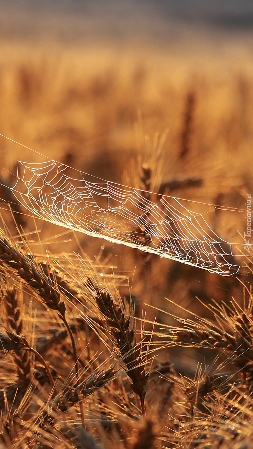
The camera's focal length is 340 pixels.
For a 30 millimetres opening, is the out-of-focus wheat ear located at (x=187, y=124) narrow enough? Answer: Yes.
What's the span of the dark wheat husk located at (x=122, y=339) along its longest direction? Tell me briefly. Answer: Estimated 79 millimetres.
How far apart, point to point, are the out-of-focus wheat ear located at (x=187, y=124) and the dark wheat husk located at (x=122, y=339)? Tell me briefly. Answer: Roughly 315 millimetres.
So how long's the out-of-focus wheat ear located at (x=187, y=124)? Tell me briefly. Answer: 84 millimetres end to end.
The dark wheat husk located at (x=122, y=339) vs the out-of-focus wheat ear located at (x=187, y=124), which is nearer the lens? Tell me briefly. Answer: That would be the dark wheat husk.
